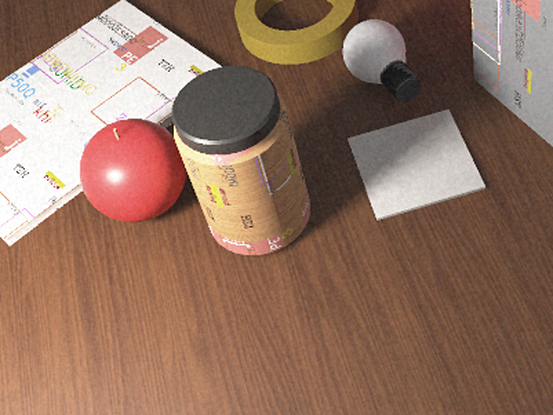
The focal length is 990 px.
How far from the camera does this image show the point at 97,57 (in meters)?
0.937

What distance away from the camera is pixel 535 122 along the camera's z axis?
2.582 ft

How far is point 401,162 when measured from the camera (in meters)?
0.800

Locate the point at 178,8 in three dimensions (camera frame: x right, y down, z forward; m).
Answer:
(-0.096, -0.195, 0.975)

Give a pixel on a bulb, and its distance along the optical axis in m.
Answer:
(381, 58), 0.821 m

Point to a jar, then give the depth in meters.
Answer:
(242, 159), 0.681 meters

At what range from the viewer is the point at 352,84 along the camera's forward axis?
34.18 inches

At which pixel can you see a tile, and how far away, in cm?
(414, 164), 79.6 cm

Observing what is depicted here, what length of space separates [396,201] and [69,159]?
0.941ft

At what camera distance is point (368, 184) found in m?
0.793

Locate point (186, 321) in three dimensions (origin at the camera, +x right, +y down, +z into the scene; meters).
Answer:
(-0.067, 0.085, 0.748)

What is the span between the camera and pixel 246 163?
684mm

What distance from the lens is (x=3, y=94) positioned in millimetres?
928

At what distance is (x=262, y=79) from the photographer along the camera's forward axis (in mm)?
699
